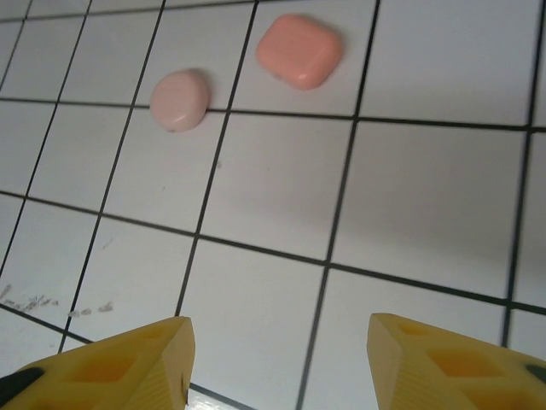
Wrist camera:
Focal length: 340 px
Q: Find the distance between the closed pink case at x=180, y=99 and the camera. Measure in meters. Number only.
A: 0.259
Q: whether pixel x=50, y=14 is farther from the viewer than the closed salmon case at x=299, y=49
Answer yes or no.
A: yes
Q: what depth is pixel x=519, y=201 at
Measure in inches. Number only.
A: 7.3
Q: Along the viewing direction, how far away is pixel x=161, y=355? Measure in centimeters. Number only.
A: 7.1
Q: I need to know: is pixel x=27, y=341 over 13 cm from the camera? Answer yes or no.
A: yes
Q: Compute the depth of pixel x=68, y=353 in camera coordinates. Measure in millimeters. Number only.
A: 70
